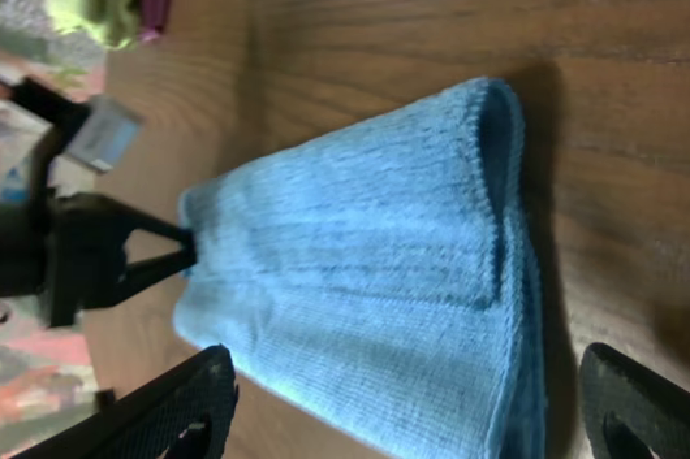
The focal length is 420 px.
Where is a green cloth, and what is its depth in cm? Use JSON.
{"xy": [99, 12], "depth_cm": 42.6}
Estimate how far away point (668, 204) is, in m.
0.10
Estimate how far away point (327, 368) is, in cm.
18.2
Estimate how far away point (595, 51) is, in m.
0.12
